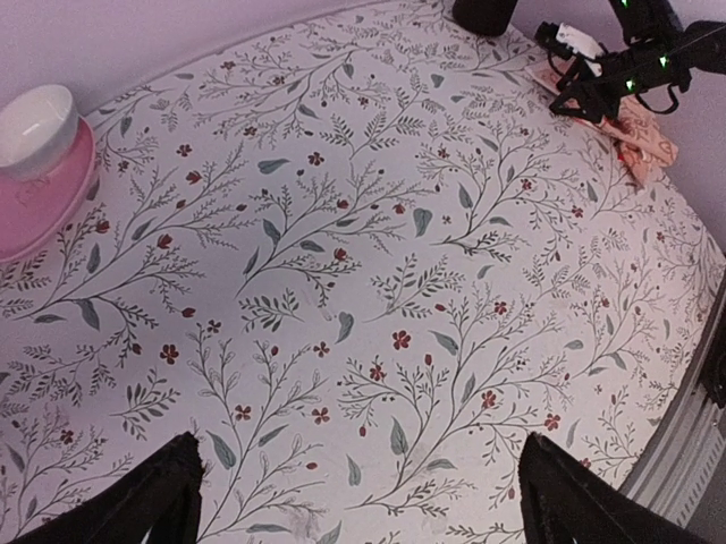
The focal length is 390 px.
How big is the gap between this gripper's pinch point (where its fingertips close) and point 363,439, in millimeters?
214

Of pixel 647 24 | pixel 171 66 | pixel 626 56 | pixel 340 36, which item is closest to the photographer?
pixel 647 24

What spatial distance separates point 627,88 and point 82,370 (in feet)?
2.155

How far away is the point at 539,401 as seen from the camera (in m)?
0.320

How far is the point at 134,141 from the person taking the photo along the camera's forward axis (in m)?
0.365

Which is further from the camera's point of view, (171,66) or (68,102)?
(171,66)

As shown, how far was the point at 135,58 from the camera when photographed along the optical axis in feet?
1.245

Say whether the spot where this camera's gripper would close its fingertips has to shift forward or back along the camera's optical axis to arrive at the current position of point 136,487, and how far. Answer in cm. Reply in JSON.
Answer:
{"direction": "back", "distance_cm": 3.0}

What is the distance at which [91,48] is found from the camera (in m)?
0.323

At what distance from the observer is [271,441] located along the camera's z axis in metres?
0.278

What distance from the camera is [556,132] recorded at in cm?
46.8

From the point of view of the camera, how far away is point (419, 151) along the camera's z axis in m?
0.410

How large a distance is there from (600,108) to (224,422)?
1.791 feet

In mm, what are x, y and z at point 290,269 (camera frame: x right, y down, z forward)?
(-60, 2, 336)

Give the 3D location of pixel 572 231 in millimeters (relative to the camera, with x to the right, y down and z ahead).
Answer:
(247, -40, 402)

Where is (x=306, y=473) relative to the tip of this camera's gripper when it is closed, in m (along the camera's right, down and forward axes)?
(-0.041, 0.110, 0.179)

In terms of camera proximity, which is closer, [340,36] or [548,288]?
[548,288]

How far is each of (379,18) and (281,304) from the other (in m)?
0.464

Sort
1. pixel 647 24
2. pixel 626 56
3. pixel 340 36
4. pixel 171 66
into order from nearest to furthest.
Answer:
pixel 647 24 < pixel 626 56 < pixel 171 66 < pixel 340 36

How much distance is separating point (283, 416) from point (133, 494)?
0.237 m

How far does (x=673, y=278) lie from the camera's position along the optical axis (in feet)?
1.335

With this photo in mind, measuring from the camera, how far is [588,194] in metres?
0.432

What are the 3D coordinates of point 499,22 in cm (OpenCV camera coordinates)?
(22.7, -39.5, 51.1)

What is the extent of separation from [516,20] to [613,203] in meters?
0.428

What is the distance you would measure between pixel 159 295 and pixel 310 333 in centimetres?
13.8

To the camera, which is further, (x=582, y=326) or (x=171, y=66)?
(x=171, y=66)

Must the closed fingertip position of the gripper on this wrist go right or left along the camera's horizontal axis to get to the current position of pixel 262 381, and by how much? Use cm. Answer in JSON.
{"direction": "left", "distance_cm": 7.8}
